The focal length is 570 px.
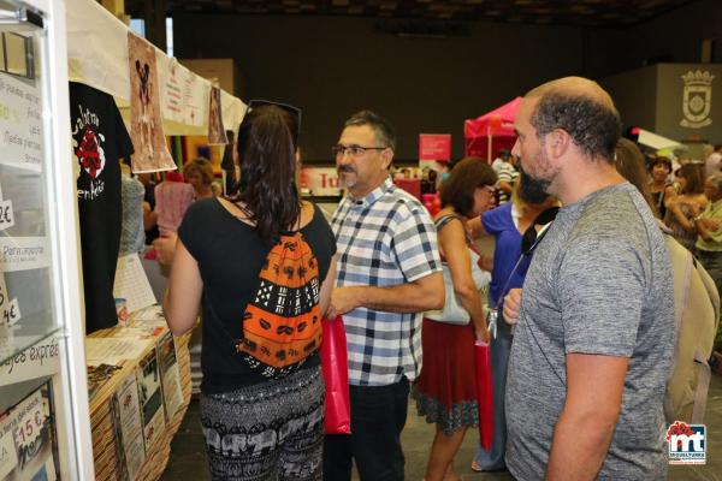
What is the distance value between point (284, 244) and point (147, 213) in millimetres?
4054

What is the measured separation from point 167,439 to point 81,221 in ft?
6.18

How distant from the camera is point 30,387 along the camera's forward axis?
3.02 feet

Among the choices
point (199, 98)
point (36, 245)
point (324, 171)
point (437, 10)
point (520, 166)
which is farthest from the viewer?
point (437, 10)

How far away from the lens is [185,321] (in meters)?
1.46

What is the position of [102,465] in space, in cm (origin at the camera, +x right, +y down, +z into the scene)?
(-92, 80, 203)

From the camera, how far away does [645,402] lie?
1.15 meters

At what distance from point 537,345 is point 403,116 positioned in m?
15.4

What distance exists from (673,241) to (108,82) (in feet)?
5.52

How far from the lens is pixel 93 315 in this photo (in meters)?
1.50

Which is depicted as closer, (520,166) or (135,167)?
(520,166)

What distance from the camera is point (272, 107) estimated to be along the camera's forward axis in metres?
1.46

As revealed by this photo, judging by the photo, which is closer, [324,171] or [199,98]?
[199,98]

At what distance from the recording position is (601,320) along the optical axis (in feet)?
3.29

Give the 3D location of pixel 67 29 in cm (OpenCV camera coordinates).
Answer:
(-68, -49, 132)

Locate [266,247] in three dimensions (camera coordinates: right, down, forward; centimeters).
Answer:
(-23, 2, 140)

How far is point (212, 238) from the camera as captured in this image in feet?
4.43

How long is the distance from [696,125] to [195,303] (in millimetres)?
14200

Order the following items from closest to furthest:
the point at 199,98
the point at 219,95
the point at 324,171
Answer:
the point at 199,98
the point at 219,95
the point at 324,171

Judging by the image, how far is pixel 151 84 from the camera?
76.7 inches

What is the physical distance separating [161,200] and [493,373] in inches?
110

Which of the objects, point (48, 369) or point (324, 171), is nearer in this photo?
point (48, 369)

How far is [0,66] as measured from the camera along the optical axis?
2.80ft
